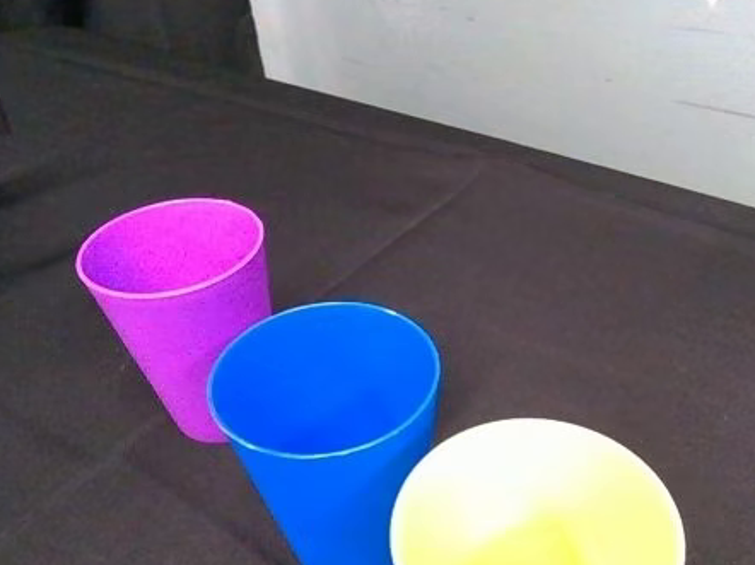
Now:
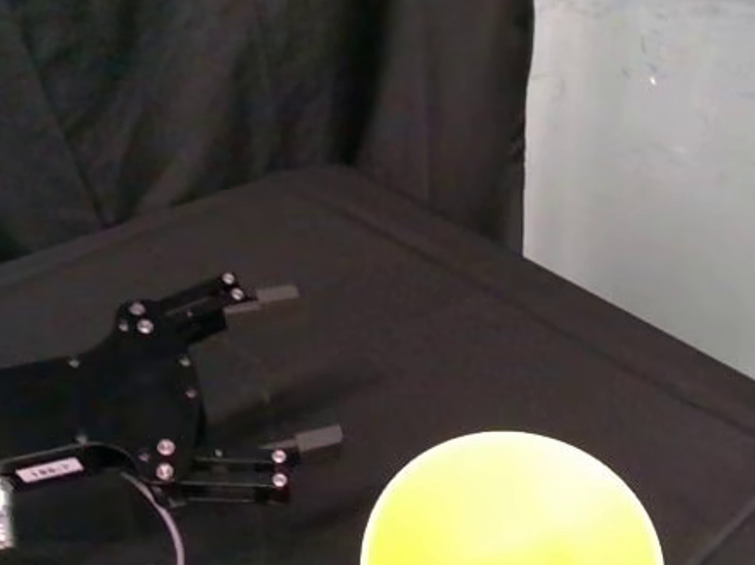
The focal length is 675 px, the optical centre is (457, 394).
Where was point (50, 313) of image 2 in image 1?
out of view
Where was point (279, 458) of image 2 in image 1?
out of view
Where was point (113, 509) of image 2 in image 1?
out of view
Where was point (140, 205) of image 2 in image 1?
out of view
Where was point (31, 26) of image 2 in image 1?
out of view
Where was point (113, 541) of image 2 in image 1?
out of view
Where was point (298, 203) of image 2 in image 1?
[14, 56]
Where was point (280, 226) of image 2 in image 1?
out of view
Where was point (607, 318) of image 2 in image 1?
[328, 102]
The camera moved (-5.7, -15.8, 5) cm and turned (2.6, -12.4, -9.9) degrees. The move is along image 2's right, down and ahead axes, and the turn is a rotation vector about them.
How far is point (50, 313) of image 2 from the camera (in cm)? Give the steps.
In image 1: out of view, so can't triangulate
Depth by eye ≈ 53.8 cm
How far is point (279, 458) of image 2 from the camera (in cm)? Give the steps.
In image 1: out of view, so can't triangulate
Depth by eye ≈ 26.5 cm
